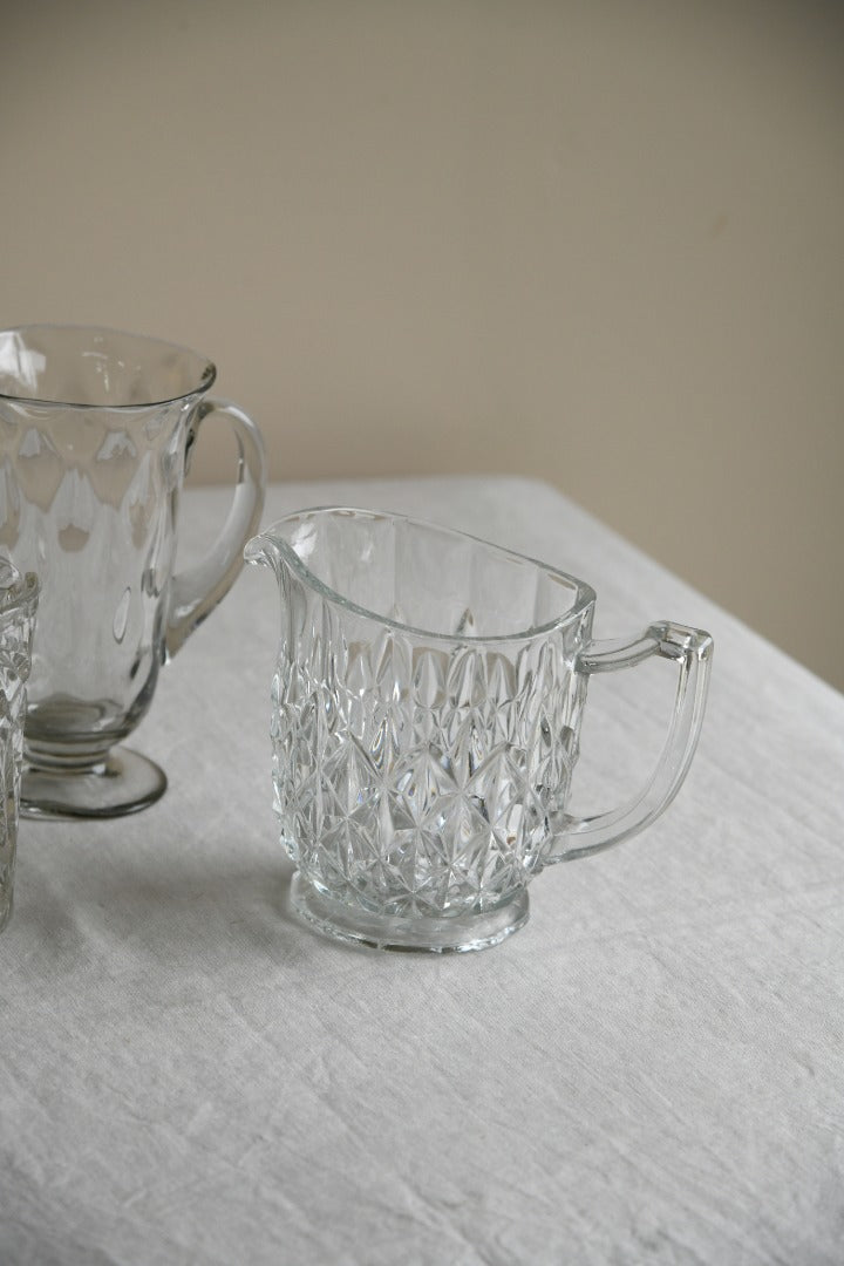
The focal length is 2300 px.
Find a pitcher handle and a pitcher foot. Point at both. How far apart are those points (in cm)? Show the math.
Pitcher handle: pixel (231, 539), depth ≈ 84.3 cm
Pitcher foot: pixel (409, 926), depth ≈ 76.4 cm
Difference across the image ≈ 14.7 cm
Depth difference = 84.3 − 76.4 = 7.9 cm
Distance = √(difference across the image² + depth difference²) = √(14.7² + 7.9²) = 16.7 cm
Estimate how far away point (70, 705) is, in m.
0.82
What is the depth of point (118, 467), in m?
0.80
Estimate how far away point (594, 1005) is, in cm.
74.4
